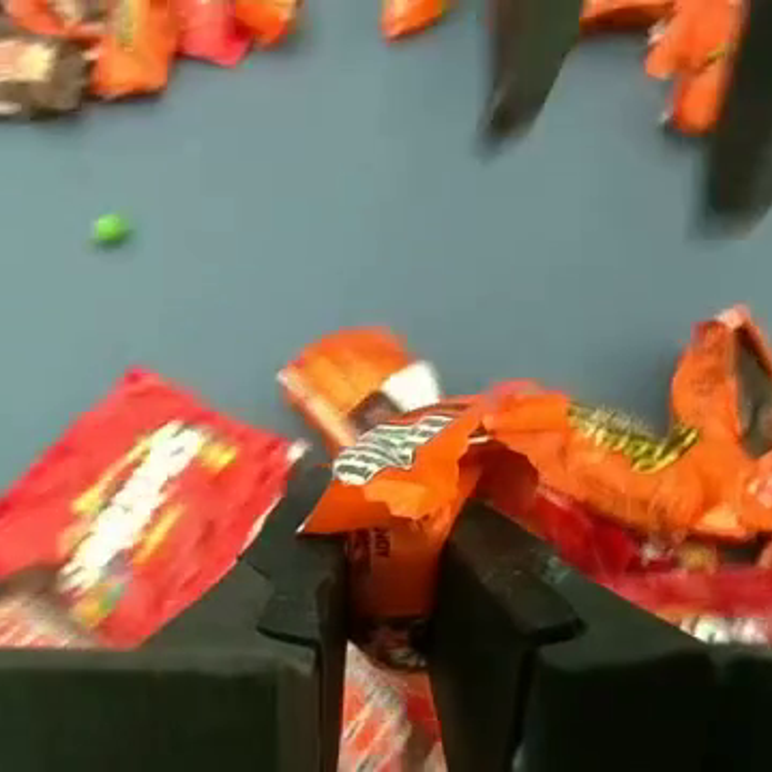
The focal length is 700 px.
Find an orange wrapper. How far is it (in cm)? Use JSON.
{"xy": [402, 485], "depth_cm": 8.3}
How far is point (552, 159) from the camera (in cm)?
30.6
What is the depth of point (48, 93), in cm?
32.2
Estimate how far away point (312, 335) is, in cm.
24.9
